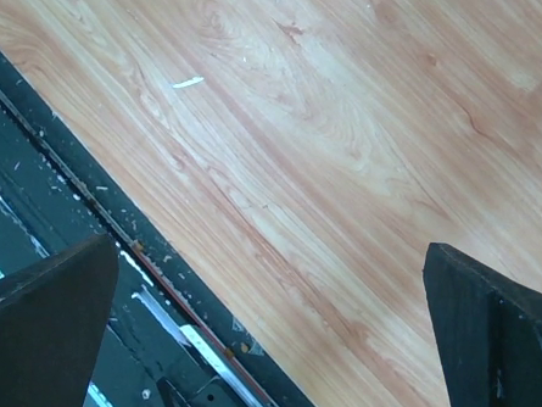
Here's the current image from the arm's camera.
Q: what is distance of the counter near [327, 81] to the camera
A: 408 millimeters
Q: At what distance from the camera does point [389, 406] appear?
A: 422 millimeters
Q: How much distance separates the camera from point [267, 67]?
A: 421 millimeters
